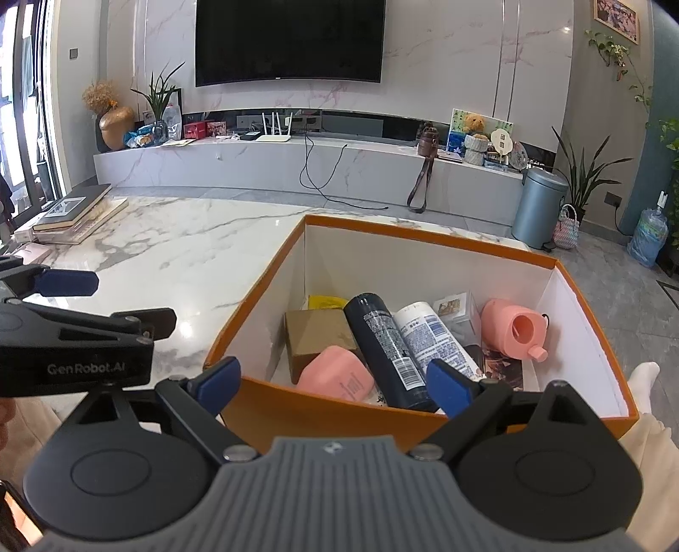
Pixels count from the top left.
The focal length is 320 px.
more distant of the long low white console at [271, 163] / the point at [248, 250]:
The long low white console at [271, 163].
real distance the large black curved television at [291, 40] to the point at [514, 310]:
1.89 m.
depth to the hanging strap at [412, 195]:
1.70 m.
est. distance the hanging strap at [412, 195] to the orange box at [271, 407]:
1.71 m.
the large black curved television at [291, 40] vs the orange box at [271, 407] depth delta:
1.27 m.
